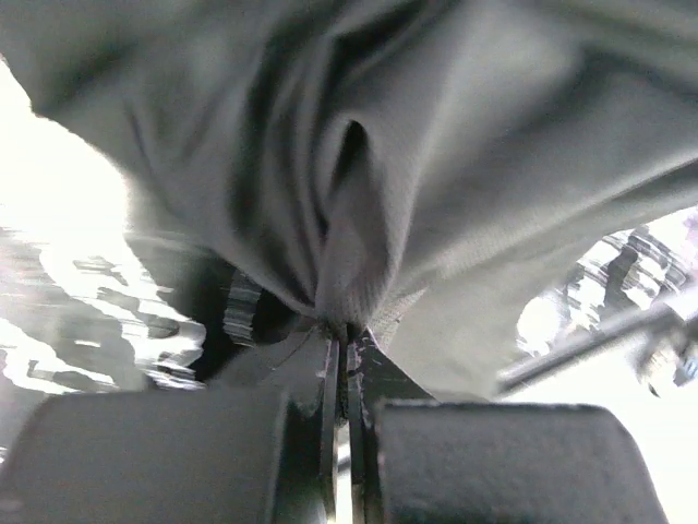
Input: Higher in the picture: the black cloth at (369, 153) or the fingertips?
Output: the black cloth at (369, 153)
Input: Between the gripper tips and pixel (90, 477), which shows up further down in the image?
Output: pixel (90, 477)
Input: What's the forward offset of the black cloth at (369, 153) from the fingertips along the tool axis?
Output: 0.04 metres
